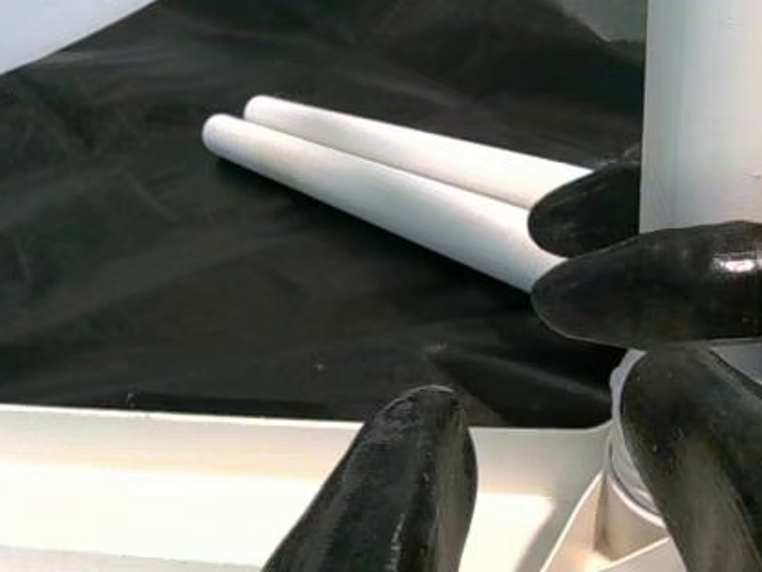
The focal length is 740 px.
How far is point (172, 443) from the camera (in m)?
0.233
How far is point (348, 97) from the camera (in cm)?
42.8
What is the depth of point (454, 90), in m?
0.428
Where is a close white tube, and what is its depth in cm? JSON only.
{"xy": [476, 231], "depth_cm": 30.7}
